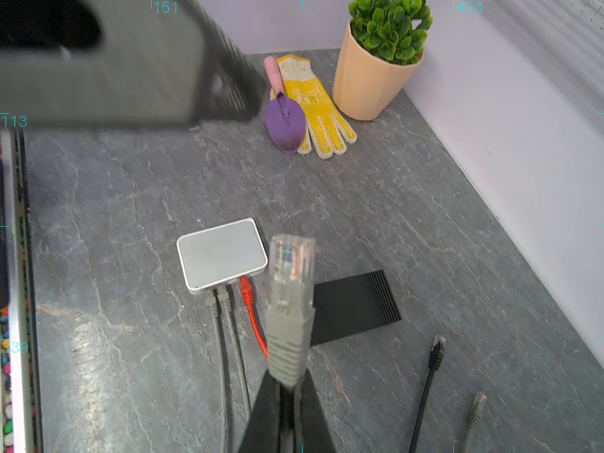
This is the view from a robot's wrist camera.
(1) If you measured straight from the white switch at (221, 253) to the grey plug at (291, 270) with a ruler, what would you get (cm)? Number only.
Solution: 28.1
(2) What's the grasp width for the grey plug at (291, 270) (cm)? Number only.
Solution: 1.4
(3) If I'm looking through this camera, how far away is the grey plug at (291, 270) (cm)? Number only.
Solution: 7.5
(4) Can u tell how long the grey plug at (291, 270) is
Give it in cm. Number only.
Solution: 4.6
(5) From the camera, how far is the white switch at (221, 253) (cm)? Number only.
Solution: 34.3
